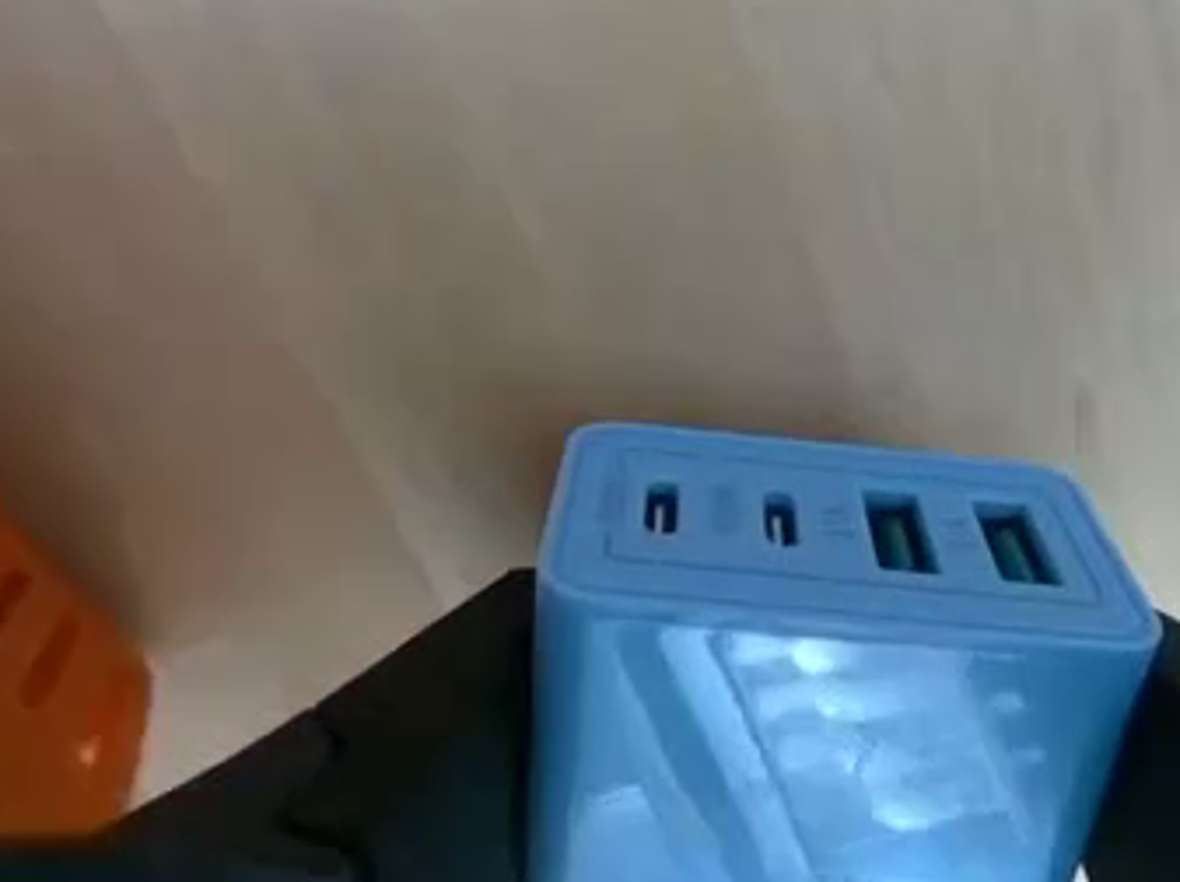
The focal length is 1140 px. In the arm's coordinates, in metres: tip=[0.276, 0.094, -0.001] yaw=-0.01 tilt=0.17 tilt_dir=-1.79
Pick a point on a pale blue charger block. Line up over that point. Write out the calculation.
Pale blue charger block: at (835, 673)
Going straight down, the gripper lands at: (790, 622)
Gap right in the image ≈ 0.001 m
Gap up in the image ≈ 0.016 m, ignoring height (the point only appears below the landing spot because of the viewpoint)
Image right, in the arm's axes = (cos(yaw), sin(yaw)) = (cos(-0.01), sin(-0.01)) = (1.000, -0.010)
Image up, in the arm's axes = (-sin(yaw), cos(yaw)) = (0.010, 1.000)
Move = gap right * image right + gap up * image up = 0.001 * (1.000, -0.010) + 0.016 * (0.010, 1.000) = (0.001, 0.016) m
Target = tip + move = (0.276, 0.094) + (0.001, 0.016) = (0.277, 0.110) m
Distance to move = sqrt(0.001^2 + 0.016^2) = 0.016 m
Lined up before the move (within 0.02 m)? 0.016 < 0.02, so yes
